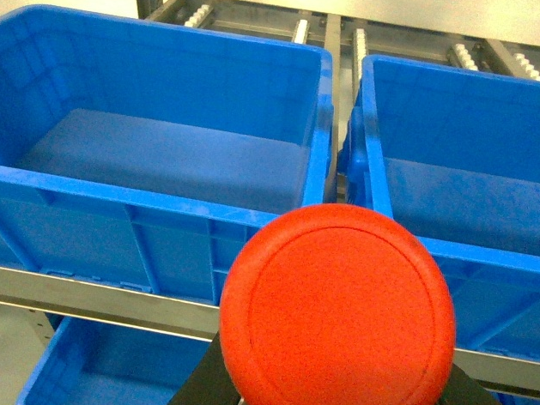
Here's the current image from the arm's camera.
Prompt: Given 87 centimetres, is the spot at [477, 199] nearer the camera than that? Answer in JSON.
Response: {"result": true}

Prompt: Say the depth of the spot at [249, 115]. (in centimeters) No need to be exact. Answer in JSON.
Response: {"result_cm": 53}

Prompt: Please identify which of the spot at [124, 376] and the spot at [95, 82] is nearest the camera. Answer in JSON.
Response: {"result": "spot at [95, 82]"}

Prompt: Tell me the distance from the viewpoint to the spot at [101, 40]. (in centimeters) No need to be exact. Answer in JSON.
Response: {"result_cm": 49}

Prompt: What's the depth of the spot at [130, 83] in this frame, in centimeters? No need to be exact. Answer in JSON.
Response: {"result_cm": 53}

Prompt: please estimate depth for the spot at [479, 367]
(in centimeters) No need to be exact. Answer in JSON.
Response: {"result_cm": 36}

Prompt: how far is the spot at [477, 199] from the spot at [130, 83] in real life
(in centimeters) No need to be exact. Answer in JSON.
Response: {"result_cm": 56}

